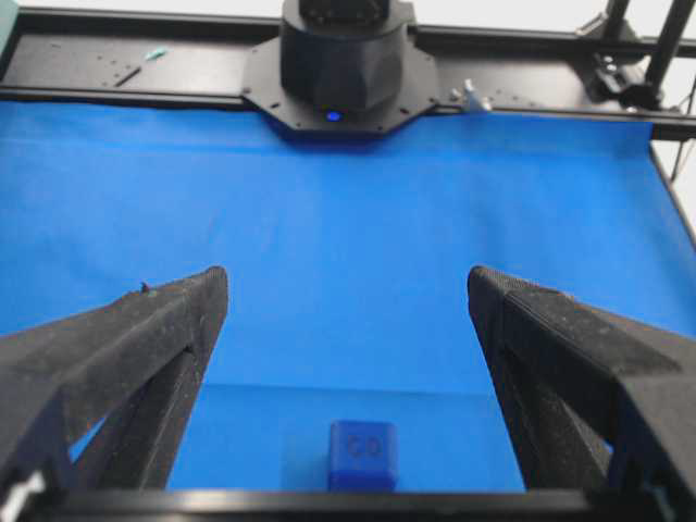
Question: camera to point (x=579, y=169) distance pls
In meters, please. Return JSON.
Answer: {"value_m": 0.666}

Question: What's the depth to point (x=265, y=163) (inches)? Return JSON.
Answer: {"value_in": 25.5}

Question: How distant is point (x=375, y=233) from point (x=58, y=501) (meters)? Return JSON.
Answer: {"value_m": 0.512}

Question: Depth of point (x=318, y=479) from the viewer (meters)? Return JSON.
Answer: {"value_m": 0.445}

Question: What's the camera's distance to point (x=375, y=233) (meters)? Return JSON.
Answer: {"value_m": 0.595}

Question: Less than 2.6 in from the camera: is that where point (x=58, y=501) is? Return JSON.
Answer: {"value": false}

